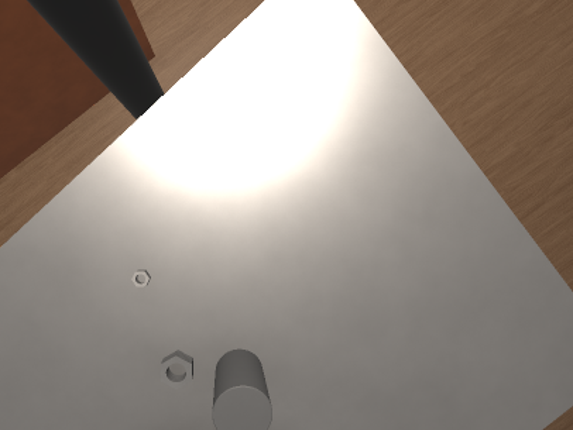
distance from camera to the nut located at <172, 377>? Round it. 0.27 m
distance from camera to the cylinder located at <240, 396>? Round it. 0.22 m
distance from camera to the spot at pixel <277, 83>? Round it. 0.30 m
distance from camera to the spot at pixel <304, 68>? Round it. 0.30 m
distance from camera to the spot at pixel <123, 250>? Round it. 0.27 m
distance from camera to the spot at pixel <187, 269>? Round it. 0.28 m
